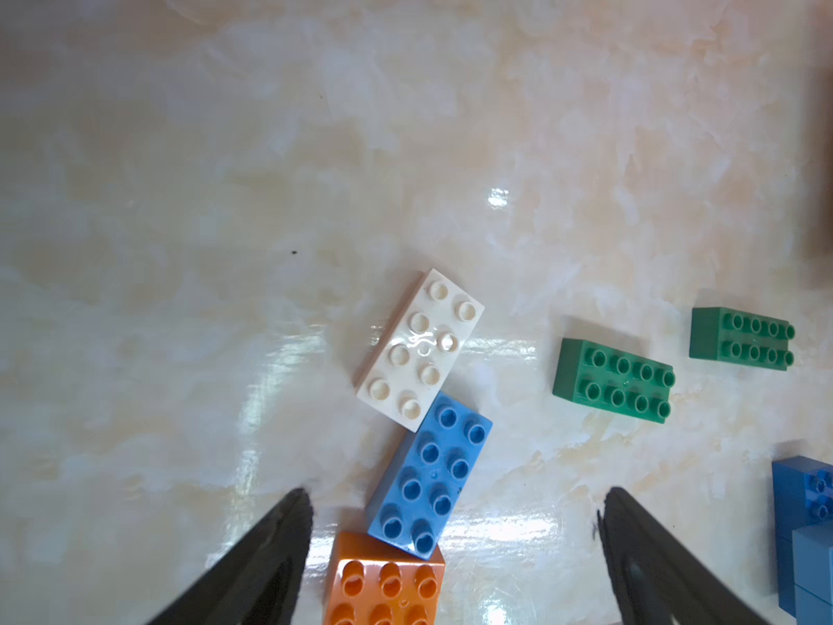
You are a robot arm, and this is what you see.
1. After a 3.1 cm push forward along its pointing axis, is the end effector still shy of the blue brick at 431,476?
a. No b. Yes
b
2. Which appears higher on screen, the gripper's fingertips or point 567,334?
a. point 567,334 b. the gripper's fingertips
a
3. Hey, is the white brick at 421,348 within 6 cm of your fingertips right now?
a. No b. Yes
a
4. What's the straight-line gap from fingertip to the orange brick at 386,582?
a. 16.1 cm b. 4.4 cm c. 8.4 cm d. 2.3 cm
c
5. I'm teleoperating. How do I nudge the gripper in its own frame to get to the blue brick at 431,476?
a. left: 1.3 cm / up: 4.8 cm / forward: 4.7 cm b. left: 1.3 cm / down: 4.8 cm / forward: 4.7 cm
b
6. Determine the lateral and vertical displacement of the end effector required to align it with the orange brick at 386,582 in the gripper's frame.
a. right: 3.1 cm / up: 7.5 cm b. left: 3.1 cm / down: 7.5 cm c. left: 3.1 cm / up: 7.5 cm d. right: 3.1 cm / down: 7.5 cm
b
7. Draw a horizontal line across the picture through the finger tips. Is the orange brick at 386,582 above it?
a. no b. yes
a
